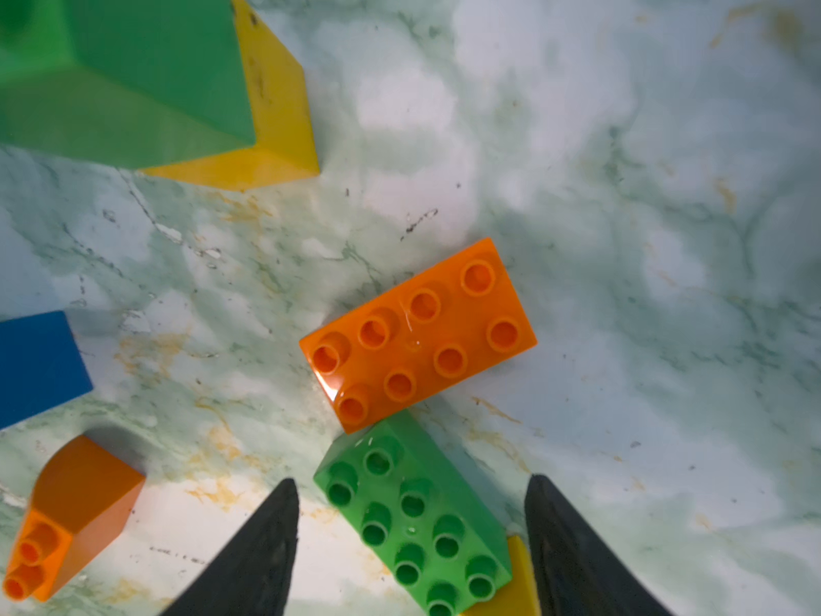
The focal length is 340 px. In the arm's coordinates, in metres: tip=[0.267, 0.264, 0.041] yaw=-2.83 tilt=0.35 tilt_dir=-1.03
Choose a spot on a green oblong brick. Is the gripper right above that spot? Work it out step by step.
Green oblong brick: pixel (414, 528)
Going straight down, the gripper lands at: (407, 477)
Offset right in the image ≈ 0.002 m
Offset up in the image ≈ -0.016 m
Image right, in the arm's axes = (cos(yaw), sin(yaw)) = (cos(-2.83), sin(-2.83)) = (-0.952, -0.307)
Image up, in the arm's axes = (-sin(yaw), cos(yaw)) = (0.307, -0.952)
Move = offset right × image right + offset up × image up = 0.002 × (-0.952, -0.307) + (-0.016) × (0.307, -0.952) = (-0.007, 0.015) m
New position = tip + move = (0.267, 0.264) + (-0.007, 0.015) = (0.260, 0.279) m
Length of the move = √((-0.007)² + 0.015²) = 0.017 m
Lined up (within 0.02 m)? 0.017 < 0.02, so yes
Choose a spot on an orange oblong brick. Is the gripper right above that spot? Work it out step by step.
Orange oblong brick: pixel (419, 333)
Going straight down, the gripper lands at: (407, 477)
Offset right in the image ≈ 0.004 m
Offset up in the image ≈ 0.041 m
Image right, in the arm's axes = (cos(yaw), sin(yaw)) = (cos(-2.83), sin(-2.83)) = (-0.952, -0.307)
Image up, in the arm's axes = (-sin(yaw), cos(yaw)) = (0.307, -0.952)
Move = offset right × image right + offset up × image up = 0.004 × (-0.952, -0.307) + 0.041 × (0.307, -0.952) = (0.009, -0.040) m
New position = tip + move = (0.267, 0.264) + (0.009, -0.040) = (0.276, 0.224) m
Length of the move = √(0.009² + (-0.040)²) = 0.041 m
Lined up (within 0.02 m)? 0.041 ≥ 0.02, so no
